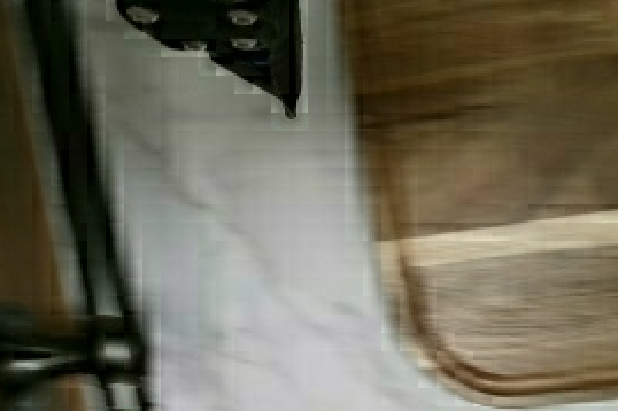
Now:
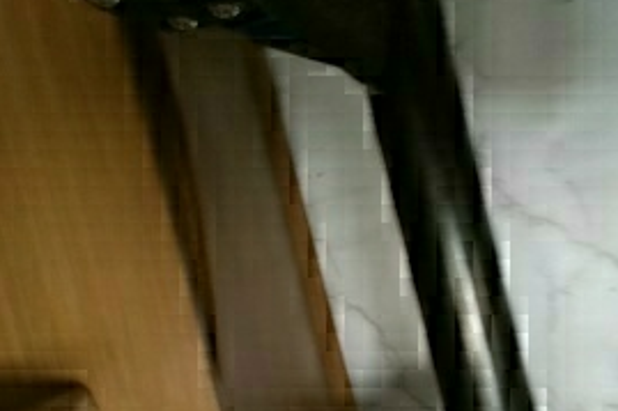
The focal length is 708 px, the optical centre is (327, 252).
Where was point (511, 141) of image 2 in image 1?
[188, 155]
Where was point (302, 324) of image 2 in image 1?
[27, 256]
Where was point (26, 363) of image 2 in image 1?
out of view
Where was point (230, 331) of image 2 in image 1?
out of view
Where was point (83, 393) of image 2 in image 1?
out of view
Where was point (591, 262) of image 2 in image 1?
[234, 236]
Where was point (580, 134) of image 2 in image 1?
[230, 154]
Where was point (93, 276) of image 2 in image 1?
out of view
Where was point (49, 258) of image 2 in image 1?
out of view
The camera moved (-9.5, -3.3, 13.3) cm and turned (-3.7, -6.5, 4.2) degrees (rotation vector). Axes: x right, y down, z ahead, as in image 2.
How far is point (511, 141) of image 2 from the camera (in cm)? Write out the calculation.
Same point in image 1: (188, 155)
Lens distortion: small
Without the rotation = (188, 155) rotated by (3.7, 6.5, -4.2) degrees = (261, 117)
Shift in x = 261 - 511 = -250 px
Pixels from centre = 261 - 327 = -66 px
Depth = (focal length × move right - pixels from centre × move ahead) / shift = (708 × (-9.5) - (-66) × 13.3) / (-250) = (-6726 - (-877.8)) / (-250) = -5848.2 / (-250) = 23.4 cm
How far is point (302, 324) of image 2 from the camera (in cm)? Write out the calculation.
Same point in image 1: (27, 256)
Lens distortion: small
Without the rotation = (27, 256) rotated by (3.7, 6.5, -4.2) degrees = (117, 229)
Shift in x = 117 - 302 = -185 px
Pixels from centre = 117 - 327 = -210 px
Depth = (focal length × move right - pixels from centre × move ahead) / shift = (708 × (-9.5) - (-210) × 13.3) / (-185) = (-6726 - (-2793)) / (-185) = -3933 / (-185) = 21.3 cm
